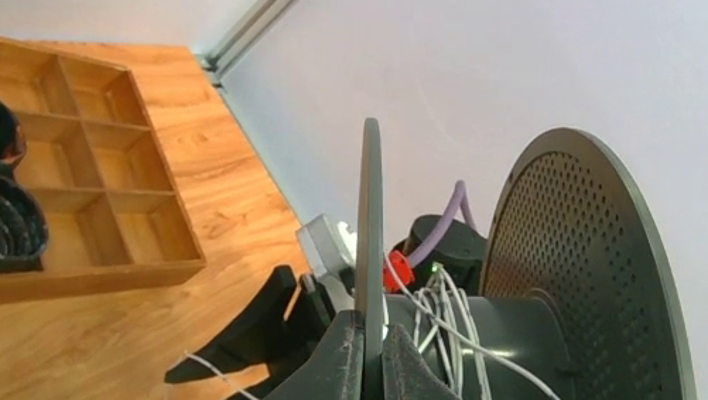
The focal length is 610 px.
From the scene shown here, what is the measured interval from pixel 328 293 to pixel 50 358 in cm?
28.5

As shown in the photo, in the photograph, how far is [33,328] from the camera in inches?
20.66

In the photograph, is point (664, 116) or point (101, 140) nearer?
point (101, 140)

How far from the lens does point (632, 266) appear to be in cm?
14.9

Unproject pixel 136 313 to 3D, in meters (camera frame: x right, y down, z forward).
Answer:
(-0.218, 0.114, 0.611)

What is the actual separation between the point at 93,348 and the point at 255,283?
0.779ft

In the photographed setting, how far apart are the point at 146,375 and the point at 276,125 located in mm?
507

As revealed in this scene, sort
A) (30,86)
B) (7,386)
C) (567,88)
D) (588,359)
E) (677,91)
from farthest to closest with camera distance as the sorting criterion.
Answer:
(567,88) > (677,91) > (30,86) > (7,386) > (588,359)

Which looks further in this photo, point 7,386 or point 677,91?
point 677,91

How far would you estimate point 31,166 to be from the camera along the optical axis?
61.2cm

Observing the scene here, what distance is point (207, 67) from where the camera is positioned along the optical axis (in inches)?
38.91

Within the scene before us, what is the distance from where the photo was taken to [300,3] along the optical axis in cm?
93.1

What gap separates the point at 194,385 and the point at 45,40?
1.436 feet

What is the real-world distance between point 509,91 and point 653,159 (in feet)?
0.65

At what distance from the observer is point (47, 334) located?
53.1 centimetres

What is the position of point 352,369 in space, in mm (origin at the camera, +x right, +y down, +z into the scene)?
(0, 29, 103)

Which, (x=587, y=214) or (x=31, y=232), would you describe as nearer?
(x=587, y=214)

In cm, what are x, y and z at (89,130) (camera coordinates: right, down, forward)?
(-27.7, -7.1, 65.6)

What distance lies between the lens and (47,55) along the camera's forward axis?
25.91 inches

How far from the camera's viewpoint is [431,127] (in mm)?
866

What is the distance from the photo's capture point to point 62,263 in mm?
577

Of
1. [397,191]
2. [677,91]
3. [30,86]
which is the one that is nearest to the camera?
[30,86]

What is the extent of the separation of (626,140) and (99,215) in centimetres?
61.0
